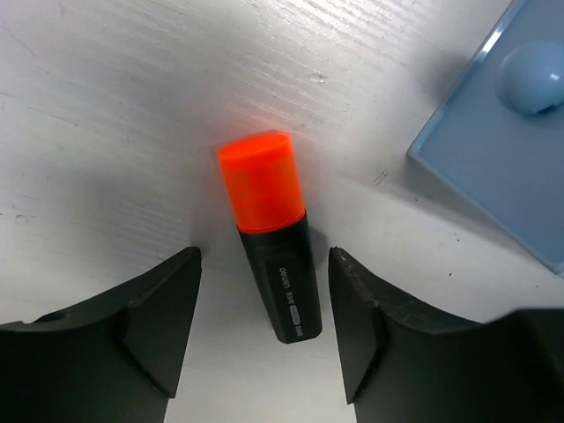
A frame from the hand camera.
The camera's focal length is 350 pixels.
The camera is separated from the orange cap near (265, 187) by 12 centimetres.
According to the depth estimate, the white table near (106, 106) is 11 centimetres from the camera.
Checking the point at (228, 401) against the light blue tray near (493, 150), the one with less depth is the light blue tray near (493, 150).
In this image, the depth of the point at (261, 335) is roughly 18 centimetres.
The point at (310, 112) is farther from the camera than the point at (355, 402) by 3 centimetres.
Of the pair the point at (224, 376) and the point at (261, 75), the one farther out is the point at (224, 376).
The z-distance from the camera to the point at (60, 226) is 14 centimetres.
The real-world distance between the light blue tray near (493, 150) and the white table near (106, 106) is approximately 12 centimetres.
